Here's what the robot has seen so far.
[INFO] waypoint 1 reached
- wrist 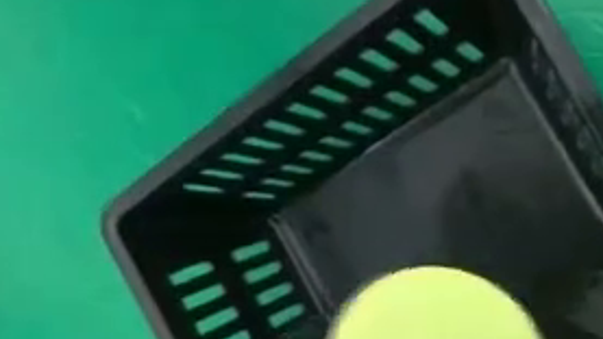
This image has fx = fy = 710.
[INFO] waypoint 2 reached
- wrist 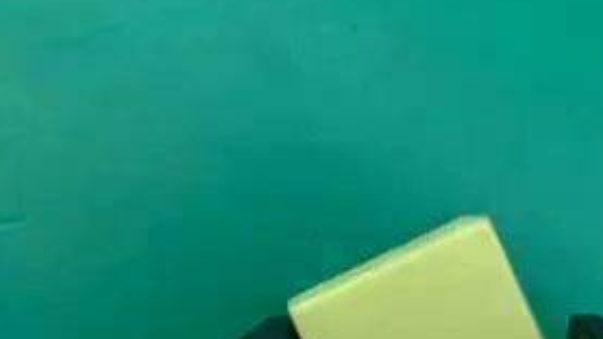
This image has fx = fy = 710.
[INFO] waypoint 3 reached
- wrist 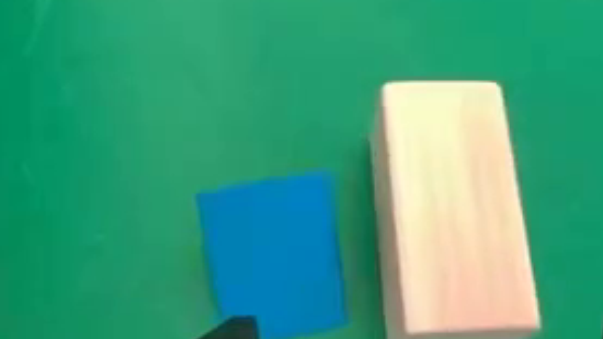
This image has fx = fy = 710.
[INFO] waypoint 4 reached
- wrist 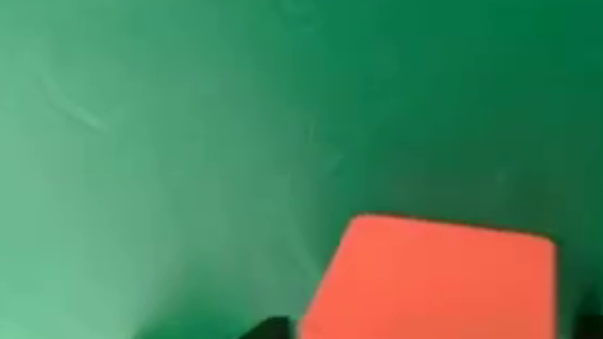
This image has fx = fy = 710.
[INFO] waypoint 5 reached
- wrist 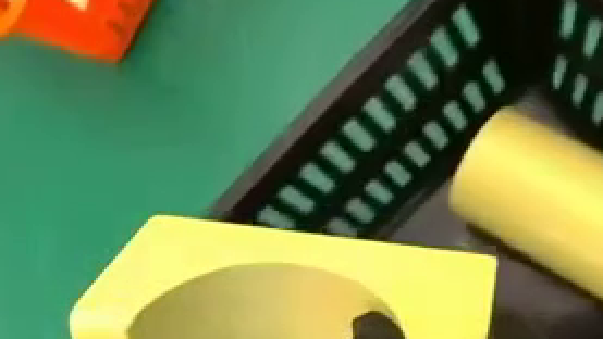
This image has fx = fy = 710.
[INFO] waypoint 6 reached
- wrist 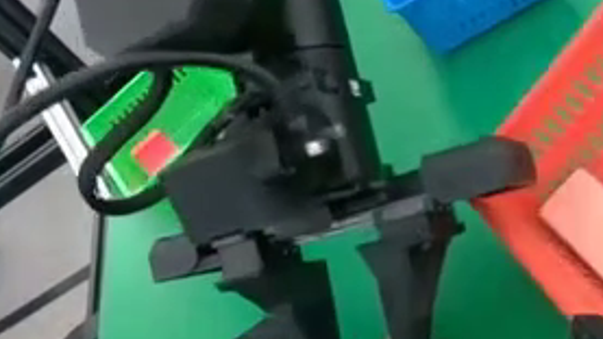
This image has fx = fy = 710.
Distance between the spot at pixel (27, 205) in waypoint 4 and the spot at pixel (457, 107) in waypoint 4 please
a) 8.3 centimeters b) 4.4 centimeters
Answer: a) 8.3 centimeters
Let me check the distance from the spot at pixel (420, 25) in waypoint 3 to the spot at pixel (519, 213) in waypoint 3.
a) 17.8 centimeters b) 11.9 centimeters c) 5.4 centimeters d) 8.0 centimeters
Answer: d) 8.0 centimeters
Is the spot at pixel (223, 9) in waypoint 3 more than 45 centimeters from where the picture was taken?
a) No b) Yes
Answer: a) No
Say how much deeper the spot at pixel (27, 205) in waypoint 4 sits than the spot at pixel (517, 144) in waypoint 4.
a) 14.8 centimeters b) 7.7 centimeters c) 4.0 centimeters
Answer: c) 4.0 centimeters
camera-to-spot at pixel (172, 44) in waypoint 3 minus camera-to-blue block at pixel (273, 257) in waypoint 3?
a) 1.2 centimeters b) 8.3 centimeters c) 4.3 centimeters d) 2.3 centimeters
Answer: c) 4.3 centimeters
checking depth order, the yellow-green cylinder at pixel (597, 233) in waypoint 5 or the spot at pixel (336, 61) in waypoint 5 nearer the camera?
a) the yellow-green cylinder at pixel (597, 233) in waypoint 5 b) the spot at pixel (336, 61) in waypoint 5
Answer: a) the yellow-green cylinder at pixel (597, 233) in waypoint 5
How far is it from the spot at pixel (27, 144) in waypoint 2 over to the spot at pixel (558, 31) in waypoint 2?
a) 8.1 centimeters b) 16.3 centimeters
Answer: a) 8.1 centimeters
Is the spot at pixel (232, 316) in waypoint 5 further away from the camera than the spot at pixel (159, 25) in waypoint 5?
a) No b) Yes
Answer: a) No
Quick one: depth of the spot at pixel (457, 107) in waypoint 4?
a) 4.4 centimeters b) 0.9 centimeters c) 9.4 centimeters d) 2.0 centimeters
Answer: c) 9.4 centimeters
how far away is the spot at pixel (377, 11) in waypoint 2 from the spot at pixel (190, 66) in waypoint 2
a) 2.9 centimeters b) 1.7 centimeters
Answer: a) 2.9 centimeters
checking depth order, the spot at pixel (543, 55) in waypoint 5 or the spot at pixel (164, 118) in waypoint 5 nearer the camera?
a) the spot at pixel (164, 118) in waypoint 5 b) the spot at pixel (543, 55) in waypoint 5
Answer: b) the spot at pixel (543, 55) in waypoint 5
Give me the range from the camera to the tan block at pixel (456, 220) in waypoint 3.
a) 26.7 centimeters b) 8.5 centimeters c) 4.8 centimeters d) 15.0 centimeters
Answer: d) 15.0 centimeters
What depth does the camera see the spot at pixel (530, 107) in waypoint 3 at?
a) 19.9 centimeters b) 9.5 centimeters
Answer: a) 19.9 centimeters
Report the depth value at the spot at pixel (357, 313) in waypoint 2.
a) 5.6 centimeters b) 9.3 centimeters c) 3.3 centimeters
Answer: b) 9.3 centimeters
